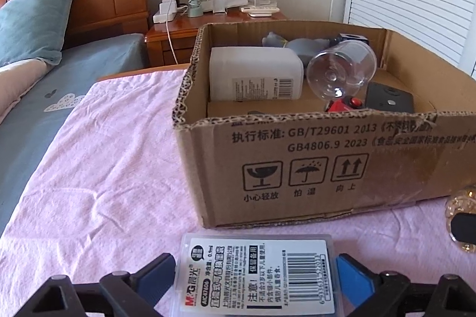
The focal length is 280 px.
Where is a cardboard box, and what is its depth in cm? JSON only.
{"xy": [295, 163], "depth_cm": 14.0}
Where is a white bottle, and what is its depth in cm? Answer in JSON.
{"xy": [243, 72], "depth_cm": 23.0}
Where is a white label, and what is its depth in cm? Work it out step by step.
Pixel: (236, 277)
Opposite edges: (178, 276), (331, 277)
Size in pixels = sqrt((331 - 178)**2 + (277 - 276)**2) = 153 px
True size ~ 7.9 cm
Depth = focal length * true size / size in pixels = 280 * 7.9 / 153 = 14.5 cm
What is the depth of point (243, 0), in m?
0.909
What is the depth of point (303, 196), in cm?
16.0
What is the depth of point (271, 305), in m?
0.129
